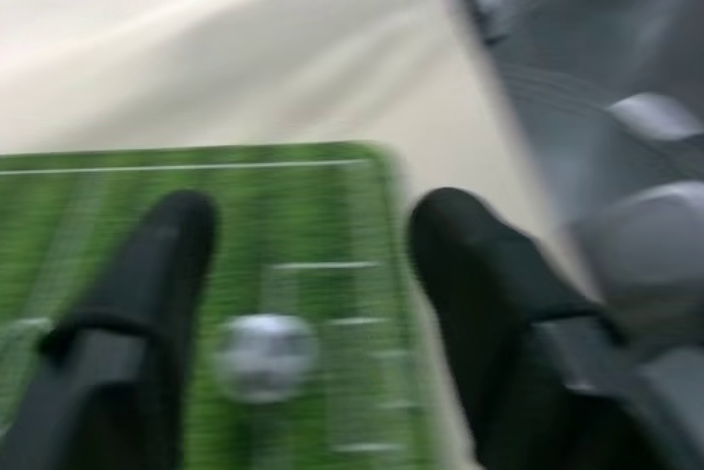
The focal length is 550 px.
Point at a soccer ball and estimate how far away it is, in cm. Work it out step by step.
Pixel: (268, 352)
Opposite edges: (216, 359), (315, 359)
Size in the image = 315 - 216 = 99 px
Real size ≈ 2.9 cm
Depth = focal length · real size / size in the image = 550 · 2.9 / 99 = 16.1 cm
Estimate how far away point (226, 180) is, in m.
0.22
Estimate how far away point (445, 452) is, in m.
0.13
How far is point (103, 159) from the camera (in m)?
0.24
